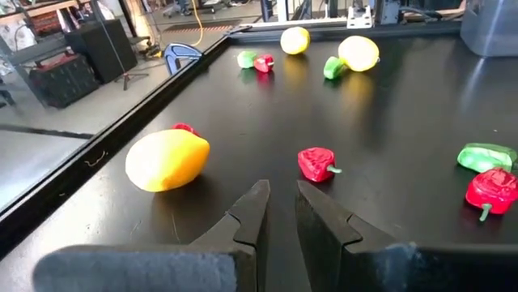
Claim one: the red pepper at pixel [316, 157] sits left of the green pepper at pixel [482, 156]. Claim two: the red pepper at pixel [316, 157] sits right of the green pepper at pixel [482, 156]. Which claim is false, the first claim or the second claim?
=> The second claim
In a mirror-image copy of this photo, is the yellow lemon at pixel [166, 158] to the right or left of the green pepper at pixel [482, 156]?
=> Right
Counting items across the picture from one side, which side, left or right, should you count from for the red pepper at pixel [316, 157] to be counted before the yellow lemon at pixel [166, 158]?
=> Right
